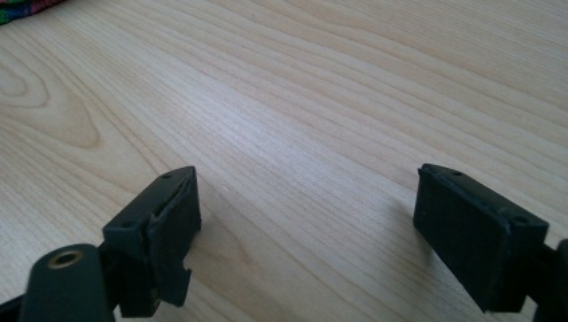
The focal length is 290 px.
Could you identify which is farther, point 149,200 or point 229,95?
point 229,95

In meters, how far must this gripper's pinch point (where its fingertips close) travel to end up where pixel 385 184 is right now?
0.031

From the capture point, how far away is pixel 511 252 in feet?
0.197

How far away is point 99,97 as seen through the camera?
0.440ft

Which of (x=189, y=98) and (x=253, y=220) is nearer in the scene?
(x=253, y=220)

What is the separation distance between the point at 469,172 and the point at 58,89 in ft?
0.611

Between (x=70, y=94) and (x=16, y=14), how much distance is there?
0.229 feet

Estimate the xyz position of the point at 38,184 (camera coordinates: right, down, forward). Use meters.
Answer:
(-0.097, 0.009, 0.114)

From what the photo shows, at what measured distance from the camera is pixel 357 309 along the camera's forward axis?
9.4cm

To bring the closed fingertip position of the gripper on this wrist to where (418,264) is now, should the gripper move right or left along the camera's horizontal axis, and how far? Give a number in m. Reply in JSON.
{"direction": "right", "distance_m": 0.038}

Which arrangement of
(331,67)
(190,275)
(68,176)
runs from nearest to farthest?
(190,275) < (68,176) < (331,67)

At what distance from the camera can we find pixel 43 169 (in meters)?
0.117

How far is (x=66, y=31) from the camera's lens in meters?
0.156

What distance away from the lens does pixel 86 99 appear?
0.437 ft

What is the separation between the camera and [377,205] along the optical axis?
0.109m

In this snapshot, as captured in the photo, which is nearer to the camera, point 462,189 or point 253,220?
point 462,189

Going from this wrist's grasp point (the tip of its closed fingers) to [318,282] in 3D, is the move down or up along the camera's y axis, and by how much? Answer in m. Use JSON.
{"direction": "down", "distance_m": 0.032}

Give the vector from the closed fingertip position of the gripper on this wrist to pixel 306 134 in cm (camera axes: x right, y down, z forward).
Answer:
(0.1, -2.0, 1.2)

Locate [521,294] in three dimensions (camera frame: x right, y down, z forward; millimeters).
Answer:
(52, 29, 63)

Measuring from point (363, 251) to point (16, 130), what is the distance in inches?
6.04

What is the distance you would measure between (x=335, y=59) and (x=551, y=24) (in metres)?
0.121

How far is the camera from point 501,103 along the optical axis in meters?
0.132

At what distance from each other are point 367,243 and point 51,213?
0.386ft

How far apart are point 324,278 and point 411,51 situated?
0.390 ft

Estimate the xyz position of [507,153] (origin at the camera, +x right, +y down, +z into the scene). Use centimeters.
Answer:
(9.3, -0.3, 12.0)

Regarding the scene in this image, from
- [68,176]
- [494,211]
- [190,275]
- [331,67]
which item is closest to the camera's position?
[494,211]

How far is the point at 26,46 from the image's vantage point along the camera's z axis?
0.151 m
